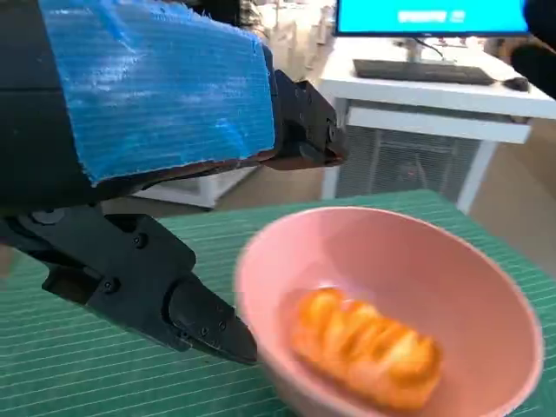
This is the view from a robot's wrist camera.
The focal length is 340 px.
[INFO] more distant of pixel (38, 392) / pixel (422, 70): Pixel (422, 70)
[INFO] more distant of pixel (366, 352) / pixel (32, 346): Pixel (32, 346)
[INFO] more distant of pixel (344, 285) / pixel (532, 366): Pixel (344, 285)
[INFO] sensor-to-pixel (293, 328) distance: 26.7 cm
